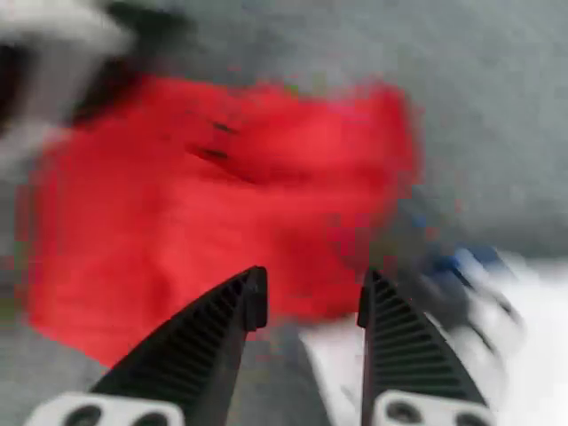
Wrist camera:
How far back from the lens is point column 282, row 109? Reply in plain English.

I'd say 21.6 centimetres.

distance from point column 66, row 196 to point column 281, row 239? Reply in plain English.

Roughly 11.0 centimetres in a straight line.

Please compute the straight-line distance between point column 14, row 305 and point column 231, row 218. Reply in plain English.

It comes to 11.1 centimetres.

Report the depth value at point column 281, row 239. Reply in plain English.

Looks like 21.2 centimetres.

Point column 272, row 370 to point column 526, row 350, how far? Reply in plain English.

Looks like 12.1 centimetres.

